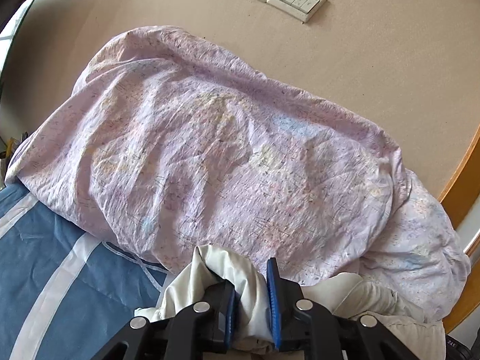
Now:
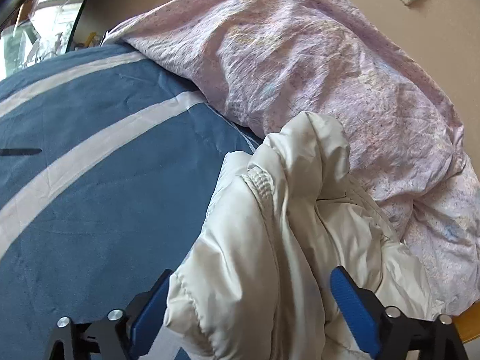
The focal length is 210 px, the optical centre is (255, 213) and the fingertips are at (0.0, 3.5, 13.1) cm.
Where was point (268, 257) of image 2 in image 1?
out of view
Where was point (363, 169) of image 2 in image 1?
[280, 272]
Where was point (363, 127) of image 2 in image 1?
[266, 229]
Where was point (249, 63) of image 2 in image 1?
[119, 199]
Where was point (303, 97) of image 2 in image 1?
[186, 221]
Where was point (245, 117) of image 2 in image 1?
[139, 256]
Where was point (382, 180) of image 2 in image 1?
[308, 270]
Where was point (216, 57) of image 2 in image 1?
[90, 196]
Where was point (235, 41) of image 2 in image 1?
[101, 172]
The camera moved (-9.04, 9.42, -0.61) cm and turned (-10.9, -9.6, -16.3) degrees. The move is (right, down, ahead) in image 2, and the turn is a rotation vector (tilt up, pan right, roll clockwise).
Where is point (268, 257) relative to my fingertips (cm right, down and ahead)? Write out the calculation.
In image 1: out of view, so can't triangulate
Estimated depth: about 9.7 cm
Right of the camera = (x - centre x) * depth / focal length = (268 - 255) * 9.7 / 210 = 0.6 cm
Down from the camera = (y - centre y) * depth / focal length = (257 - 213) * 9.7 / 210 = 2.0 cm
Offset = (right, down, depth) - fingertips = (0.6, 2.0, 9.7) - (0.0, 3.5, 13.1) = (0.6, -1.5, -3.4) cm
Would closing now pinch that exact spot? no
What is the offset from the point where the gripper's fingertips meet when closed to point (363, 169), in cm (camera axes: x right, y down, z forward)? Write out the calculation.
In image 1: (280, 272)
Lens distortion: too large to triangulate
Estimated depth: about 25.2 cm
Right of the camera: about 14.7 cm
Down from the camera: about -5.8 cm
Offset = (right, down, depth) - fingertips = (14.7, -5.8, 25.2) - (0.0, 3.5, 13.1) = (14.7, -9.3, 12.1) cm
Would closing now pinch that exact spot? no
